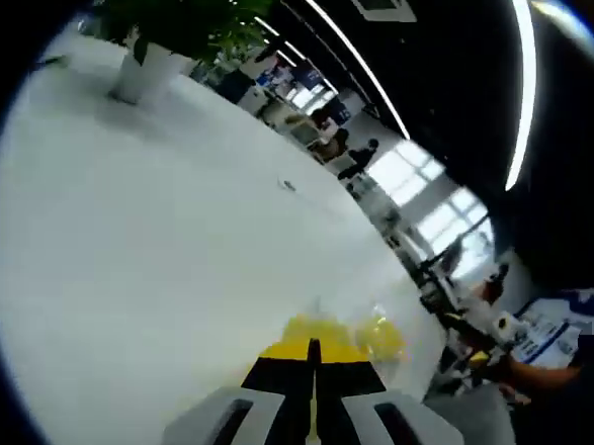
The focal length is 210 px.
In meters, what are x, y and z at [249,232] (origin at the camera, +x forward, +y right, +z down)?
(0.315, -0.071, 0.014)

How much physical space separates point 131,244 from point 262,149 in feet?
1.77

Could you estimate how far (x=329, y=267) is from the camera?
424 millimetres

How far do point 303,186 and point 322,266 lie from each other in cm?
33.9

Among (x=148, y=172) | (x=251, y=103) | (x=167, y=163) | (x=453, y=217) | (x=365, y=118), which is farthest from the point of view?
(x=365, y=118)

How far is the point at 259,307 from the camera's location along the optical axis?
8.92 inches

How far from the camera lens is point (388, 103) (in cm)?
378.3

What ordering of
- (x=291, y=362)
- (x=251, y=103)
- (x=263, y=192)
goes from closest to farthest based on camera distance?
(x=291, y=362) → (x=263, y=192) → (x=251, y=103)

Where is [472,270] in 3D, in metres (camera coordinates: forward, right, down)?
(3.013, 3.332, 0.876)

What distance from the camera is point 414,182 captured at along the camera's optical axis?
4.40 m

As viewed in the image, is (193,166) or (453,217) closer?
(193,166)

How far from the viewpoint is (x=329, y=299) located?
33.9 cm

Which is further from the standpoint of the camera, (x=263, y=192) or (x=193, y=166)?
(x=263, y=192)

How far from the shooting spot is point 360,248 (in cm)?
68.7

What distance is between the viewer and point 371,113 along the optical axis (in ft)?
17.92

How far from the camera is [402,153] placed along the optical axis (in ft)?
15.51

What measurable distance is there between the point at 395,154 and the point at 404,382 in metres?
5.48

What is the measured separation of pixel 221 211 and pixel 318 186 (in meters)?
0.57

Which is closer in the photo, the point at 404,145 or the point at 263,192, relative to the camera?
the point at 263,192

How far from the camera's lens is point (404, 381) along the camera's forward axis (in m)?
0.29

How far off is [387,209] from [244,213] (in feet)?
15.45

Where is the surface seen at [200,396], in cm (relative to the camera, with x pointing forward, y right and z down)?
(11.0, -7.8, 13.0)

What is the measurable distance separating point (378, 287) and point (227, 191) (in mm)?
477
